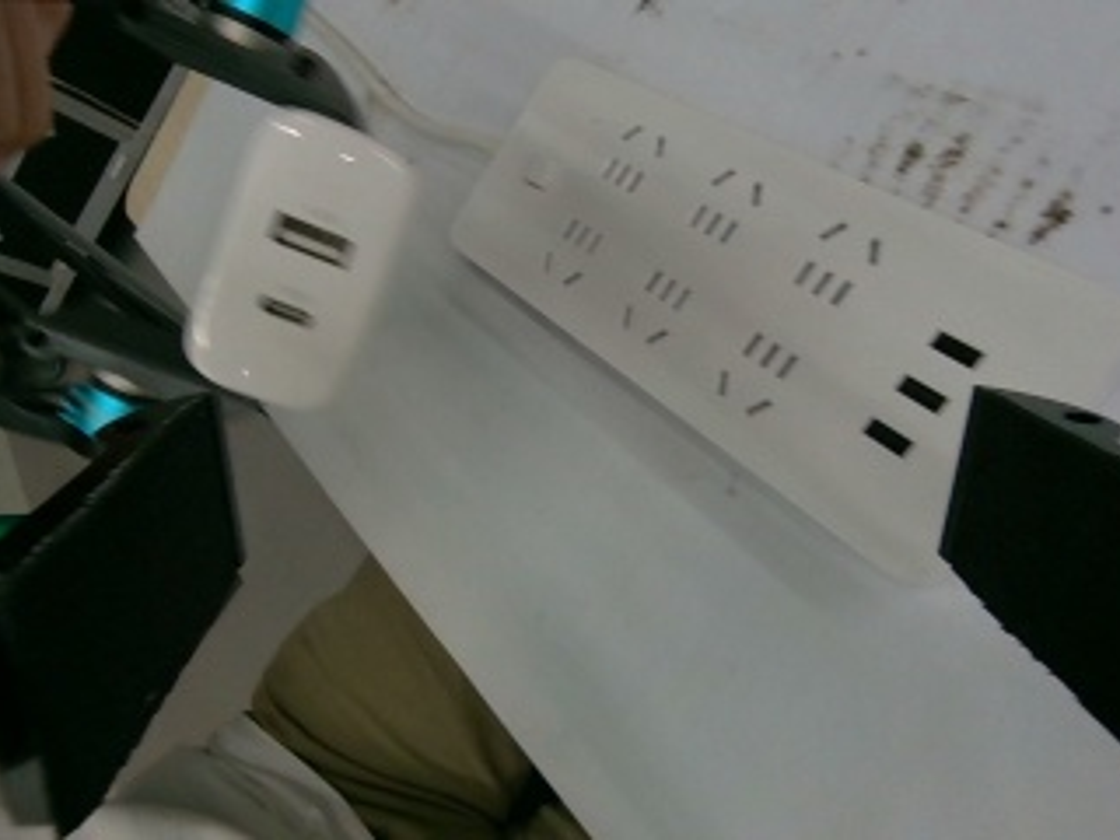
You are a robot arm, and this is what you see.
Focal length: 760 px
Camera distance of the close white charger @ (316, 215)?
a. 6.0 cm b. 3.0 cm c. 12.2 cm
c. 12.2 cm
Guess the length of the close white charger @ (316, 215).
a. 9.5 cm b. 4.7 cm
b. 4.7 cm
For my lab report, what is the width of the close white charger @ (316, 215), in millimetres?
27 mm
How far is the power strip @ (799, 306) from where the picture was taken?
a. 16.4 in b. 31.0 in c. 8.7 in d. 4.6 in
c. 8.7 in
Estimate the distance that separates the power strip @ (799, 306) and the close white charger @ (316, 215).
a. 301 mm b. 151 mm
b. 151 mm
